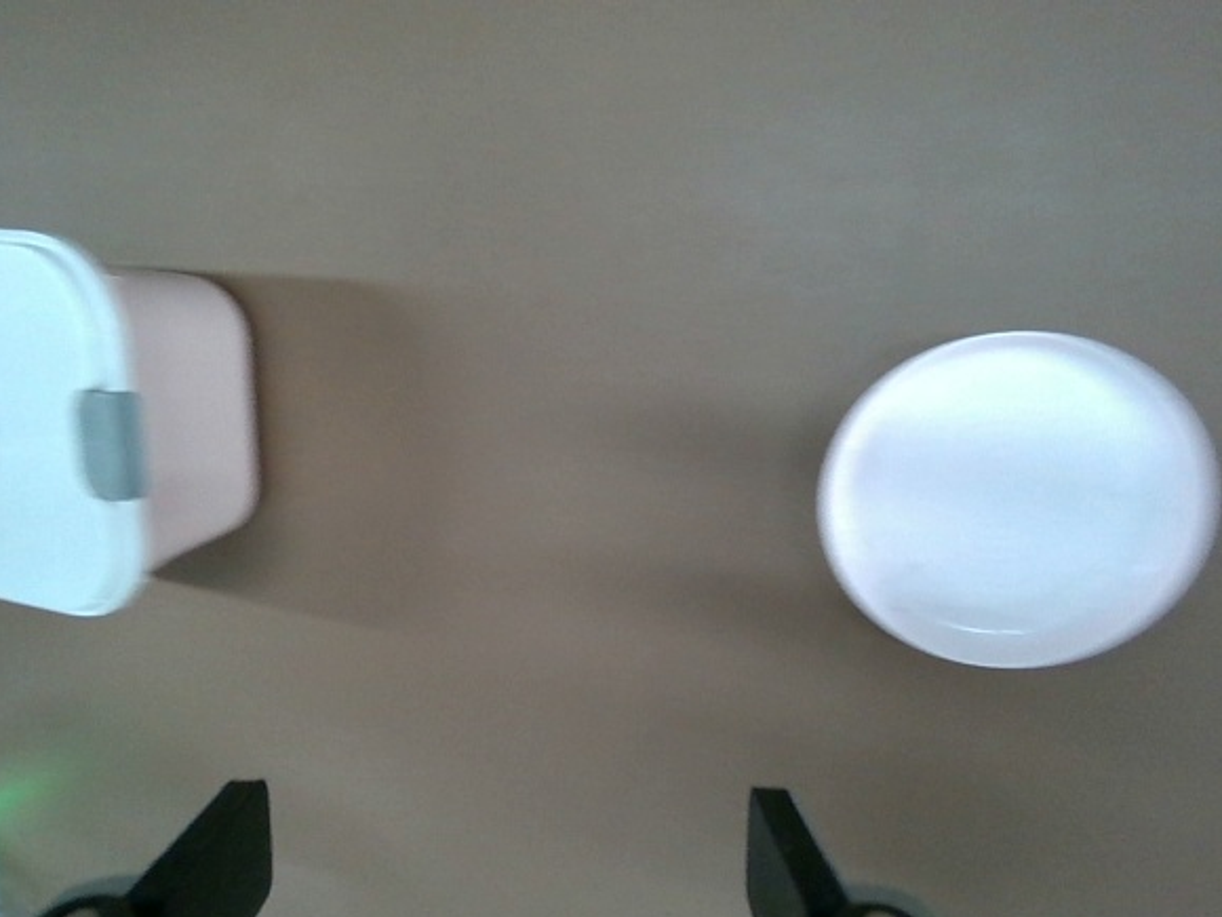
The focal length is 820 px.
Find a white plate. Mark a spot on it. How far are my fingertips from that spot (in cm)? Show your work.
Where the fingertips would meet: at (516, 806), depth ≈ 16.4 cm
White plate: at (1020, 485), depth ≈ 44.5 cm
Ahead = object depth - fingertip depth = 44.5 - 16.4 = 28.1 cm
Right of the fingertips ≈ 25.8 cm
Down from the fingertips ≈ -7.3 cm
Straight-line distance = √(ahead² + right² + down²) = √(28.1² + 25.8² + (-7.3)²) = 38.8 cm
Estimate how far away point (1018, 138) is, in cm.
41.2
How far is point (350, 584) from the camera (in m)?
0.625
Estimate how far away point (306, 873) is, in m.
0.714
